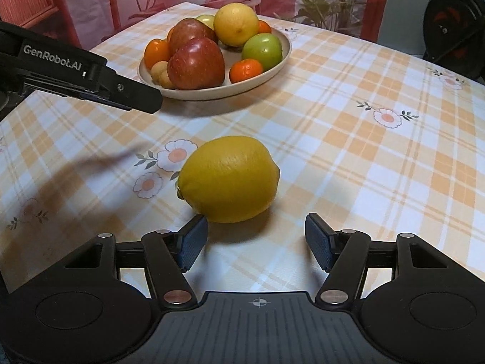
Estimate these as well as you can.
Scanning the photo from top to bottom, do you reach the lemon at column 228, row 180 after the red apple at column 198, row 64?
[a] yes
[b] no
a
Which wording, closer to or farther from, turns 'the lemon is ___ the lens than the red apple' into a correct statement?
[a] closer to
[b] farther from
a
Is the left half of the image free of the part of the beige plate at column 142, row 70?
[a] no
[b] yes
a
